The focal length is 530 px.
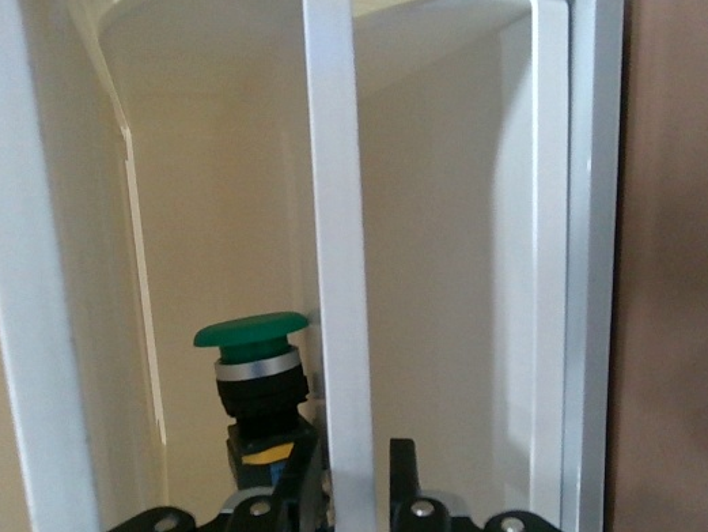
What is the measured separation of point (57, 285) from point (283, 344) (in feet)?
0.29

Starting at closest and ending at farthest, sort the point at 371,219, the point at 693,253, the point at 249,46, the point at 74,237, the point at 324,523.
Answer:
1. the point at 74,237
2. the point at 693,253
3. the point at 324,523
4. the point at 249,46
5. the point at 371,219

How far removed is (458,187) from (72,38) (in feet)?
0.44

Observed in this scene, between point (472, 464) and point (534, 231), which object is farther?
point (472, 464)

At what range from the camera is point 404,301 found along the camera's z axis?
10.14 inches

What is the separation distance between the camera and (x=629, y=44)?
15.5cm

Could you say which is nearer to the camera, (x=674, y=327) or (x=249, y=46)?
(x=674, y=327)

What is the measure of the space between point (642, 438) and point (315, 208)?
0.402 ft

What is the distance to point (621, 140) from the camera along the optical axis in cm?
16.0

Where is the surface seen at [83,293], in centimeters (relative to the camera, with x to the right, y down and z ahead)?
(-5.9, 0.6, 11.8)

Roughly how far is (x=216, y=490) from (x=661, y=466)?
24.1cm

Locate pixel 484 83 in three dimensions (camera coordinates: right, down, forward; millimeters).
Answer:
(45, -62, 180)

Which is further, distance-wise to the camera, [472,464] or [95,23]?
[472,464]

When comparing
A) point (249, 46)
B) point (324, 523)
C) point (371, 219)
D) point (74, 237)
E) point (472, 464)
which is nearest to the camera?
point (74, 237)

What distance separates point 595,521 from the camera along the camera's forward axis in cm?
16.8

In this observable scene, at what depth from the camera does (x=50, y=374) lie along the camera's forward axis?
0.10 meters

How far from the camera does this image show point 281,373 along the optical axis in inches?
6.97

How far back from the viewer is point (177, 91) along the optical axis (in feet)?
0.89

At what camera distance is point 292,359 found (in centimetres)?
18.0

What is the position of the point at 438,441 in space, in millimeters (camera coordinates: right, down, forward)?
(39, 82, 240)

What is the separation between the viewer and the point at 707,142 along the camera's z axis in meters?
0.13

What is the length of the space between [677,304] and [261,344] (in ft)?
0.42

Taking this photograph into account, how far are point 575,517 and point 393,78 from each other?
0.18 meters
